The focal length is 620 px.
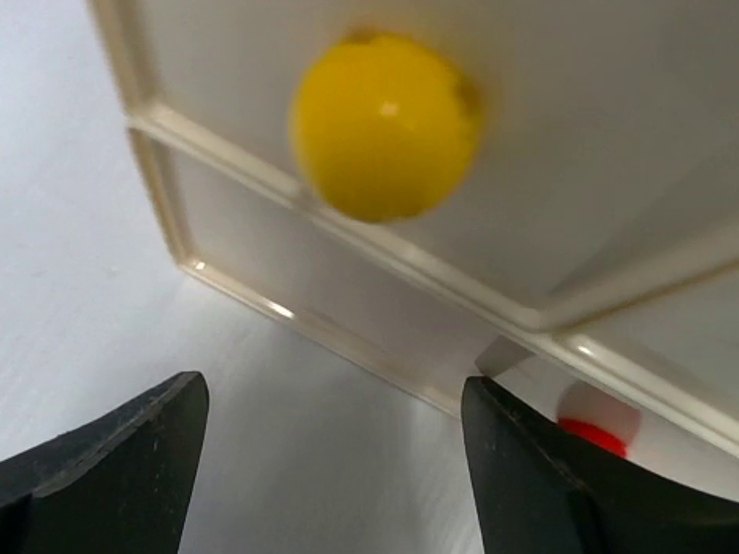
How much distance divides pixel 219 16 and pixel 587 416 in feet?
0.336

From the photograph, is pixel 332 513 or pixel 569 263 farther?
pixel 332 513

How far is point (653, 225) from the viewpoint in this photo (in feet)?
0.221

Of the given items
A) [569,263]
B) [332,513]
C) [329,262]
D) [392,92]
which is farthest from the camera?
[332,513]

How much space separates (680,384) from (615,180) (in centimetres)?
4.6

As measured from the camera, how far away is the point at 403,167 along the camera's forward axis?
0.060 meters

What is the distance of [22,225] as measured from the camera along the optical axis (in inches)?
6.41

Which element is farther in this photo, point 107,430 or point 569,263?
point 107,430

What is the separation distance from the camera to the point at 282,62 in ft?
0.238

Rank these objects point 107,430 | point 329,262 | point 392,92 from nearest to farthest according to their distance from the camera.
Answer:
point 392,92
point 107,430
point 329,262

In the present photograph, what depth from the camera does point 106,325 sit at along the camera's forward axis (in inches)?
6.33

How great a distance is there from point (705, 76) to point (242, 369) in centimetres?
13.6

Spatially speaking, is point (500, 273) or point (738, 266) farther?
point (500, 273)

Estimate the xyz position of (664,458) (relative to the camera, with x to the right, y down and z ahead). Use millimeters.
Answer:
(60, 37, 124)

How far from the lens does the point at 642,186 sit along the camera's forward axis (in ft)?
0.208

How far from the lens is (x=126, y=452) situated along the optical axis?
0.099 meters

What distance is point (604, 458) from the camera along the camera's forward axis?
0.297 feet

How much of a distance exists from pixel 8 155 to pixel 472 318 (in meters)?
0.136

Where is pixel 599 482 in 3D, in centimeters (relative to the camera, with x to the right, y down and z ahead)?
(3.1, 2.7, 8.0)

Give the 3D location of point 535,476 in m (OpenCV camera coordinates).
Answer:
(0.025, 0.030, 0.090)

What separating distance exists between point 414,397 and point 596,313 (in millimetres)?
93

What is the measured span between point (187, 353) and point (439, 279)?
91mm

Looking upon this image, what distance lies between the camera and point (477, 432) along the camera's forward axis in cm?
13.4
